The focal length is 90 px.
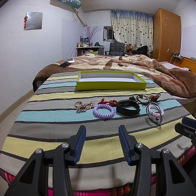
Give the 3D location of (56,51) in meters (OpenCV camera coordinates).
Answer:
(-0.924, -1.036, 1.728)

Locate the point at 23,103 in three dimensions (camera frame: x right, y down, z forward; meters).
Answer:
(-1.217, 0.071, 1.156)

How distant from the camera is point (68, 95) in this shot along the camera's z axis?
1.009ft

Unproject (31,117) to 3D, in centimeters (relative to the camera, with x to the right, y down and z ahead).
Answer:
(-18.1, 5.0, 20.3)

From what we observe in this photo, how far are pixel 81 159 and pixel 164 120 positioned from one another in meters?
0.220

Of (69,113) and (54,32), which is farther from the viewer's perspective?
(54,32)

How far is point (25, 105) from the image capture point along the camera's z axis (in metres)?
0.251

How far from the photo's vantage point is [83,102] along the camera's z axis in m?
0.268

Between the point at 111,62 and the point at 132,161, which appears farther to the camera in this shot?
the point at 111,62

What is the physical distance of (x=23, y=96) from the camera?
117.8 cm

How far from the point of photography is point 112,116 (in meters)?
0.220

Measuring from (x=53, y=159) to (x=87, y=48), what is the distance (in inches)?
115.40

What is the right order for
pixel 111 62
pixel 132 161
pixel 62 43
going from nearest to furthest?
pixel 132 161 < pixel 111 62 < pixel 62 43

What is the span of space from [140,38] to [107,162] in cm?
299.8

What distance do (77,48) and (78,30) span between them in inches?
24.04

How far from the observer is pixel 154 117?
8.28 inches

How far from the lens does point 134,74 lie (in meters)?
0.453

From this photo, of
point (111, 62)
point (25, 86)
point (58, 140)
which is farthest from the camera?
point (25, 86)

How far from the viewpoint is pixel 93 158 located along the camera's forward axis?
0.127m

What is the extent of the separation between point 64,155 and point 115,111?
190mm

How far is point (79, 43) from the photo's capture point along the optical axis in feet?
8.140

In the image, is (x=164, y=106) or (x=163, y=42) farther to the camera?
(x=163, y=42)

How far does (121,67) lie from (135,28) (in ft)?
7.164
